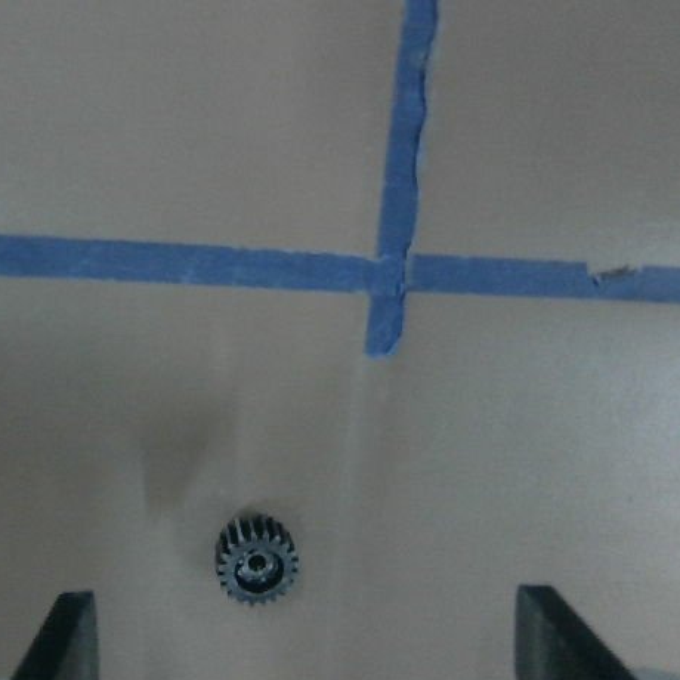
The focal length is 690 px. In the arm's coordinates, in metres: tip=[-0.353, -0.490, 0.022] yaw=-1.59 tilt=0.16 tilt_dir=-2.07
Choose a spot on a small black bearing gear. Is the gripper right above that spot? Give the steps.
Small black bearing gear: pixel (255, 553)
Where the gripper would land: (282, 556)
Gap right in the picture ≈ -0.007 m
Gap up in the picture ≈ 0.001 m
Picture right, in the arm's axes = (cos(yaw), sin(yaw)) = (cos(-1.59), sin(-1.59)) = (-0.019, -1.000)
Picture up, in the arm's axes = (-sin(yaw), cos(yaw)) = (1.000, -0.019)
Move = gap right × picture right + gap up × picture up = -0.007 × (-0.019, -1.000) + 0.001 × (1.000, -0.019) = (0.001, 0.007) m
New position = tip + move = (-0.353, -0.490) + (0.001, 0.007) = (-0.352, -0.483) m
Distance to move = √(0.001² + 0.007²) = 0.007 m
Lined up (within 0.02 m)? 0.007 < 0.02, so yes
